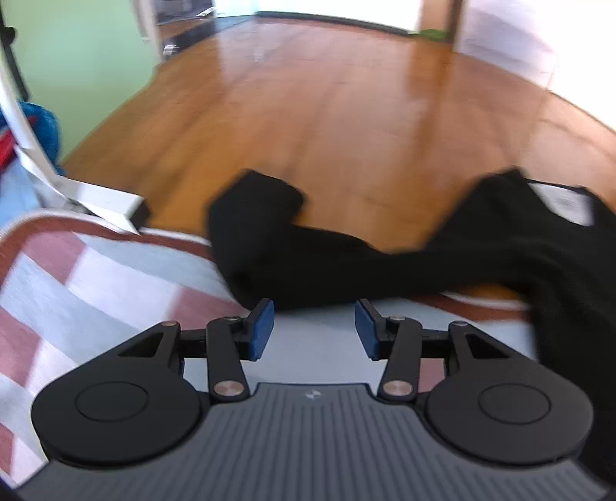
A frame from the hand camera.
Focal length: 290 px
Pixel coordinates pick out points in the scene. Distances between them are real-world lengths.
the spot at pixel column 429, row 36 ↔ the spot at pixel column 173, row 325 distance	1218 millimeters.
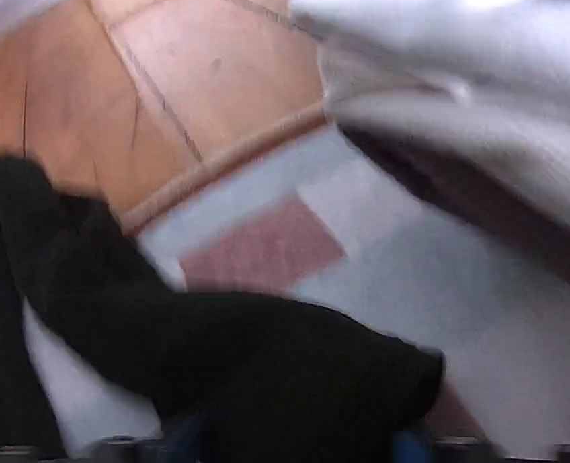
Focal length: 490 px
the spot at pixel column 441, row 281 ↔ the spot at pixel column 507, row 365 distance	71 millimeters.
